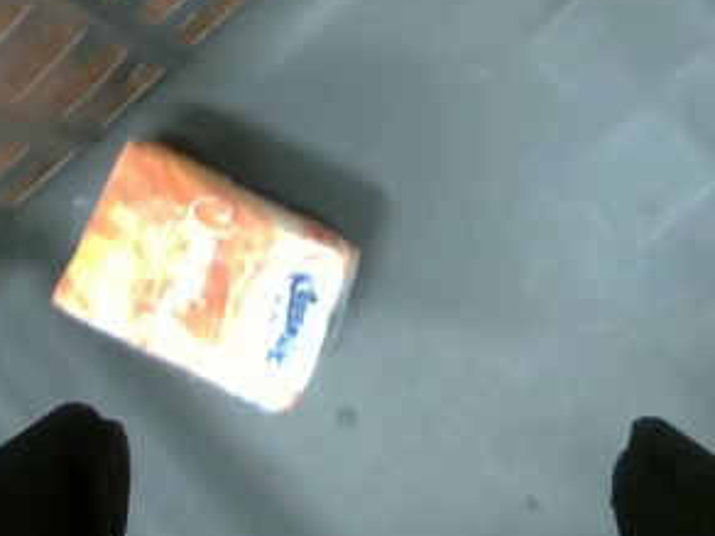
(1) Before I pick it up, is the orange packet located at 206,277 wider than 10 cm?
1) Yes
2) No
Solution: 2)
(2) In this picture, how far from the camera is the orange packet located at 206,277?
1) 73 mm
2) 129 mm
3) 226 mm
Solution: 3)
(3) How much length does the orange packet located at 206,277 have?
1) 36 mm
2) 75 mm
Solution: 2)
